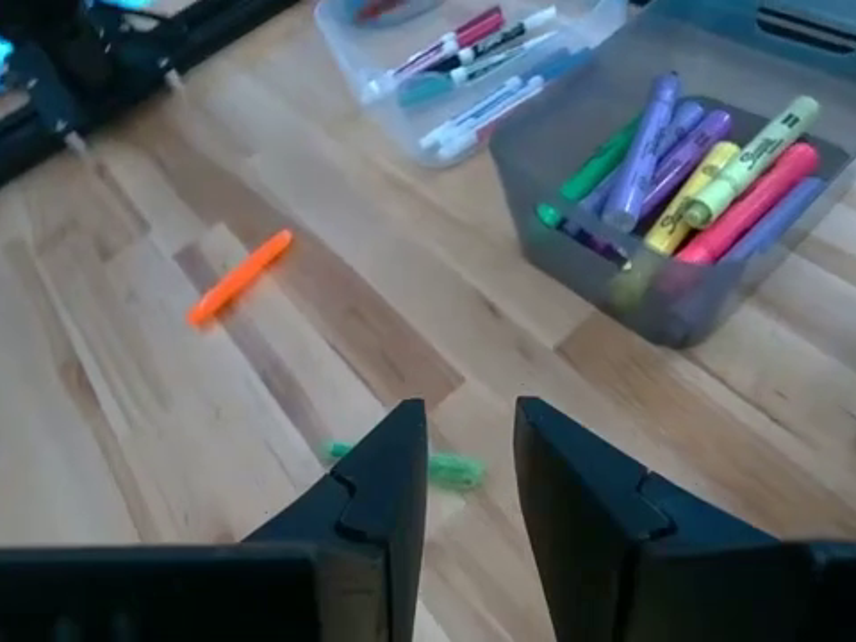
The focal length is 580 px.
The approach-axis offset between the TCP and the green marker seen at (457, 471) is 144 millimeters.
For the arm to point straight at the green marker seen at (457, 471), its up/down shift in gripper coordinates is 112 millimeters down.
